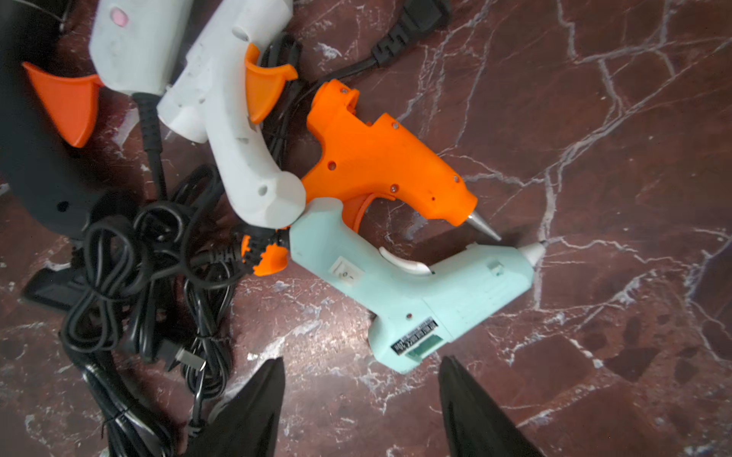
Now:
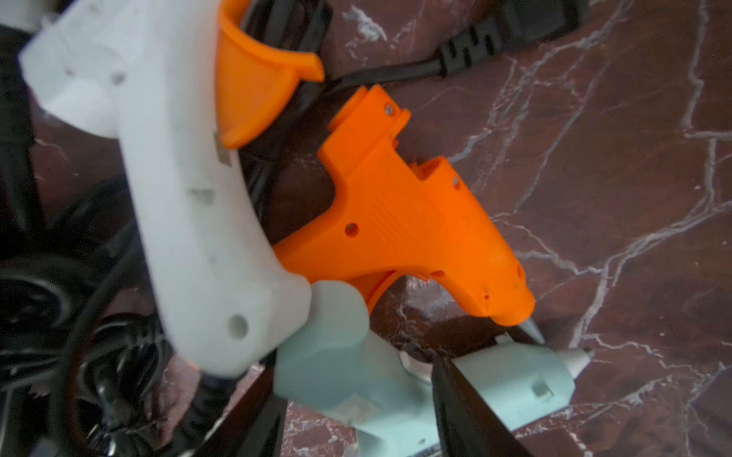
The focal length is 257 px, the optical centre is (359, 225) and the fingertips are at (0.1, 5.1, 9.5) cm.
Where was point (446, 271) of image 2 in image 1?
[399, 184]
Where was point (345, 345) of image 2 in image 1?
[327, 219]
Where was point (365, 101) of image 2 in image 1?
[327, 88]
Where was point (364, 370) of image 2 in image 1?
[345, 243]
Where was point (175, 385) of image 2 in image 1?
[239, 317]
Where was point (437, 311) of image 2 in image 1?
[416, 234]
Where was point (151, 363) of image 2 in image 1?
[224, 289]
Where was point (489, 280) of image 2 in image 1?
[432, 185]
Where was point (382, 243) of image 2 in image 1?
[352, 170]
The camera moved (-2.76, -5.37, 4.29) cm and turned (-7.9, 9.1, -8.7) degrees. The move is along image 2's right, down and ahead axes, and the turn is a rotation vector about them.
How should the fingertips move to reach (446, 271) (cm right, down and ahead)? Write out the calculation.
Same point in image 1: (399, 184)
Lens distortion: small
Corrected for the turn = (399, 184) rotated by (7.9, -9.1, 8.7) degrees = (367, 151)
Parallax in y = 151 - 271 = -120 px
Pixels from centre = 151 - 225 = -74 px
Depth = (focal length * move down - pixels from centre * move ahead) / parallax = (257 * (-5.37) - (-74) * 4.29) / (-120) = (-1380.09 - (-317.46)) / (-120) = -1062.63 / (-120) = 8.9 cm
Right of the camera = (x - centre x) * depth / focal length = (446 - 359) * 8.9 / 257 = 3.0 cm
Down from the camera = (y - centre y) * depth / focal length = (271 - 225) * 8.9 / 257 = 1.6 cm
Offset = (right, down, depth) - fingertips = (3.0, 1.6, 8.9) - (0.1, 5.1, 9.5) = (2.9, -3.5, -0.6) cm
Would the fingertips close on that exact spot? no
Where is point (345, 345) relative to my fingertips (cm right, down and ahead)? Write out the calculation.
Same point in image 1: (327, 219)
Lens distortion: small
Corrected for the turn = (327, 219) rotated by (7.9, -9.1, 8.7) degrees = (288, 174)
Parallax in y = 174 - 345 = -171 px
Pixels from centre = 174 - 225 = -51 px
Depth = (focal length * move down - pixels from centre * move ahead) / parallax = (257 * (-5.37) - (-51) * 4.29) / (-171) = (-1380.09 - (-218.79)) / (-171) = -1161.3 / (-171) = 6.8 cm
Right of the camera ≈ -0.4 cm
Down from the camera ≈ 3.0 cm
Offset = (right, down, depth) - fingertips = (-0.4, 3.0, 6.8) - (0.1, 5.1, 9.5) = (-0.5, -2.1, -2.7) cm
Would the fingertips close on that exact spot? no
